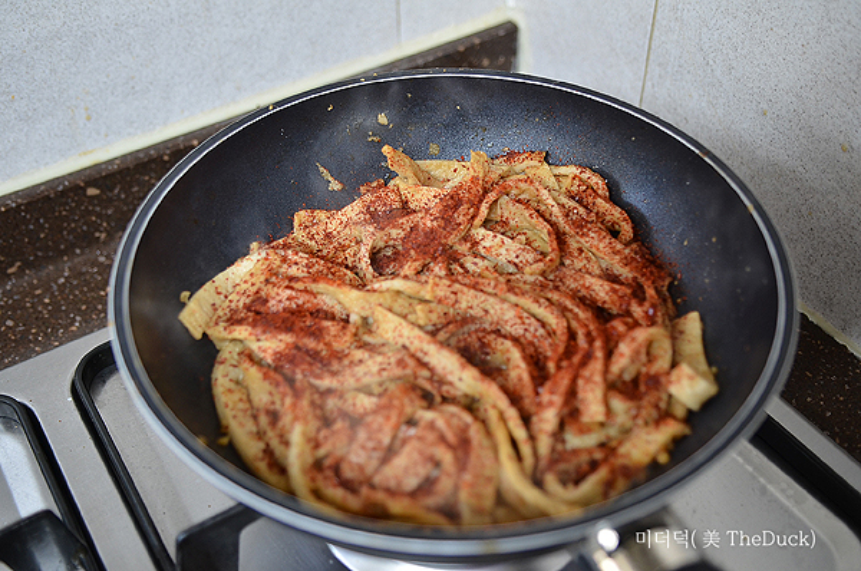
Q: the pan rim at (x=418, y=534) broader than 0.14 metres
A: yes
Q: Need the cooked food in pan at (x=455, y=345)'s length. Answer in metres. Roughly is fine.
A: Around 0.22 metres long.
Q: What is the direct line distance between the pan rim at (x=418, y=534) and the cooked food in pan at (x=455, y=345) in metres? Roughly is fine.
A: Close to 0.11 metres.
